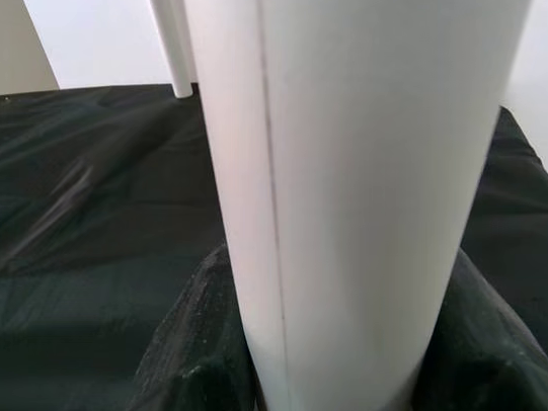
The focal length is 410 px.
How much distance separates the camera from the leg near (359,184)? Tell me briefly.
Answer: Around 2.0 inches.
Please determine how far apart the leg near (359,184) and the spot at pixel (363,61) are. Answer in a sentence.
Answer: It's about 0.6 inches.
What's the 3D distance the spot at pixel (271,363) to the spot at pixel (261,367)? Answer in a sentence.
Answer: That's roughly 0.1 inches.
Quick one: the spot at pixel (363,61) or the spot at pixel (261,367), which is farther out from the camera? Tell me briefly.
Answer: Probably the spot at pixel (261,367).
